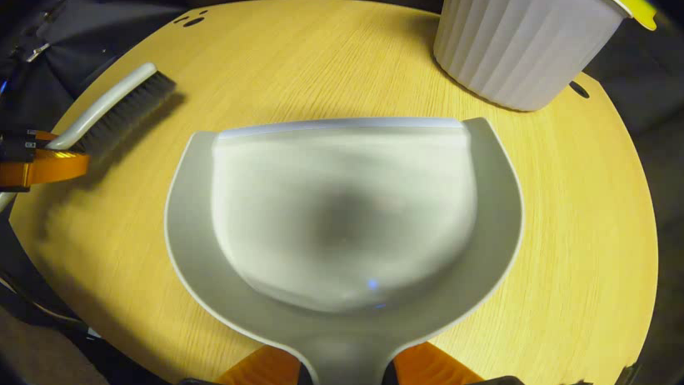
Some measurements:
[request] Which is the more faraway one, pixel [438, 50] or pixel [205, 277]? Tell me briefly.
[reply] Pixel [438, 50], by depth.
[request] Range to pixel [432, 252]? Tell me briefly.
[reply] Looks like 15.4 cm.
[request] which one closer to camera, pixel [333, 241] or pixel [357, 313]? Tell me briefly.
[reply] Pretty sure it's pixel [357, 313].
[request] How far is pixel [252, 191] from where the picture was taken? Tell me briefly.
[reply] Around 17.8 cm.
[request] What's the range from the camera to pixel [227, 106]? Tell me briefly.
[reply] Somewhere near 25.7 cm.
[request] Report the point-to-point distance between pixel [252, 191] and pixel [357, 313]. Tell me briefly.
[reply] I'd say 11.4 cm.
